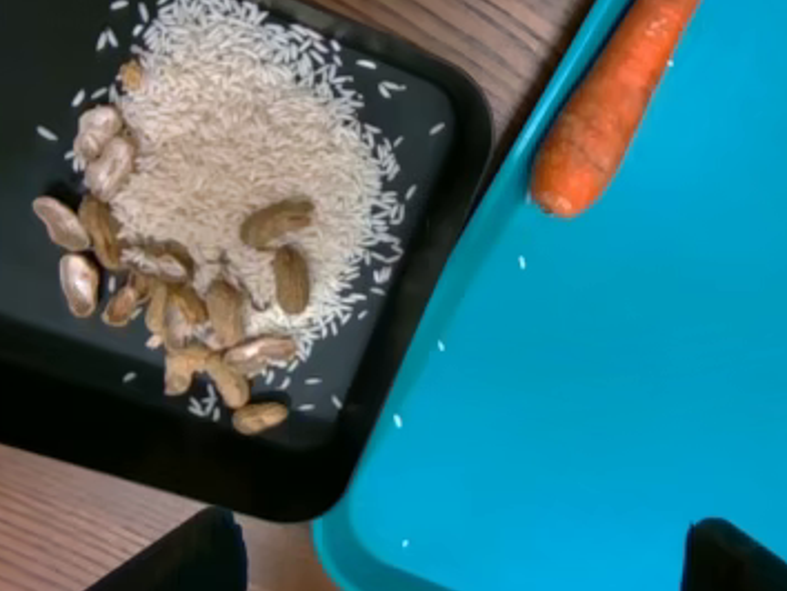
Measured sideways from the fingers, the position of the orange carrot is 0.044 metres to the right.
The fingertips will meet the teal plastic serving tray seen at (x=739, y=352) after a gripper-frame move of 0.120 metres to the right, 0.091 metres down and 0.202 metres forward.
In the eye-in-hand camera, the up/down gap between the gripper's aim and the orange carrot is 0.009 metres up.
